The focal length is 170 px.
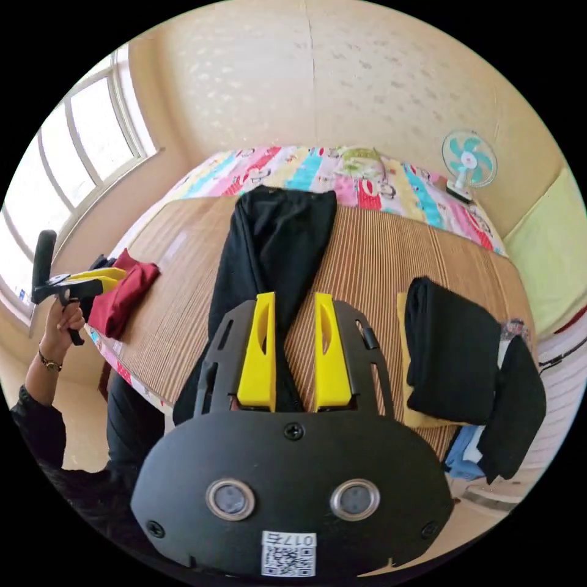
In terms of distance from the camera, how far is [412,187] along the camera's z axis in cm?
64.8

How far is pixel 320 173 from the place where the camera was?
0.714 m

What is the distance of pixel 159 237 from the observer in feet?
1.857

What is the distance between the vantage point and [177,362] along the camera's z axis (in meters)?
0.334

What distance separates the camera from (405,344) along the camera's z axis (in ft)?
1.078

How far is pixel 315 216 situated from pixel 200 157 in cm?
161.6

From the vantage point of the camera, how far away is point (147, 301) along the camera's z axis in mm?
419

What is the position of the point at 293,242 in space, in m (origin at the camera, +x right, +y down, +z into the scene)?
(-0.004, -0.160, 0.462)

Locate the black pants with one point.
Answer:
(272, 257)

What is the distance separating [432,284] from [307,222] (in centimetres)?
38.7

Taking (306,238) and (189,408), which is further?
(306,238)

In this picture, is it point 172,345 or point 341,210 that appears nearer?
point 172,345

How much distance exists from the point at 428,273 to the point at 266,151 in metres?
1.267

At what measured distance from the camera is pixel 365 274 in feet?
1.384

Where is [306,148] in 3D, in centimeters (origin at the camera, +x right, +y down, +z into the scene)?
(7.6, -105.2, 91.7)

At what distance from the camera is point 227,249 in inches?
17.75

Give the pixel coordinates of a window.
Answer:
(67, 177)

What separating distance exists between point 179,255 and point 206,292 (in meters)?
0.226

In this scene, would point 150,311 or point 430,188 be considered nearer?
point 150,311
